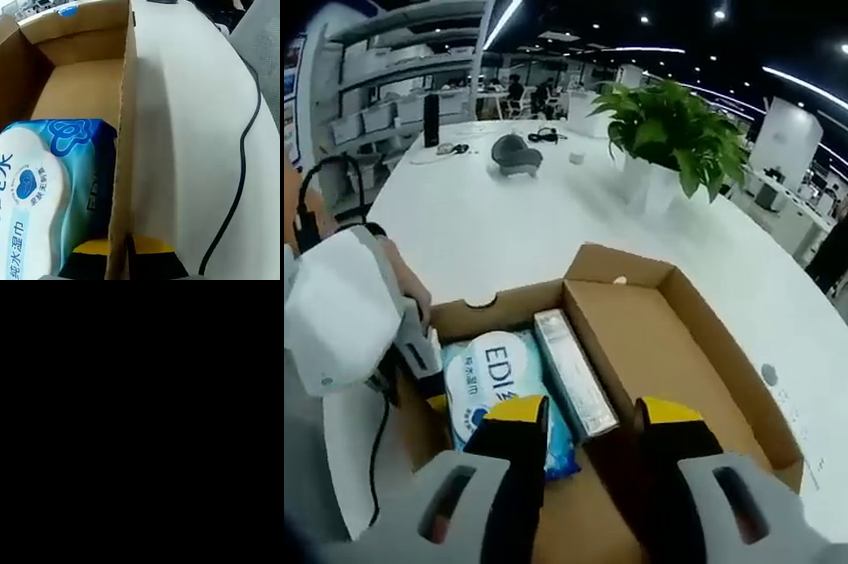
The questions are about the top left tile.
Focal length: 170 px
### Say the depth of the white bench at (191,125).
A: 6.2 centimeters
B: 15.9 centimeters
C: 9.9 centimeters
B: 15.9 centimeters

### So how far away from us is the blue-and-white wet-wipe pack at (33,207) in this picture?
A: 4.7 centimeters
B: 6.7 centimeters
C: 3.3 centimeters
B: 6.7 centimeters

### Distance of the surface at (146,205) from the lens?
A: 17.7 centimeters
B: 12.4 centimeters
B: 12.4 centimeters

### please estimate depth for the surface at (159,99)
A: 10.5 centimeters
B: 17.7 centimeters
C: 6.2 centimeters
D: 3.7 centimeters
B: 17.7 centimeters

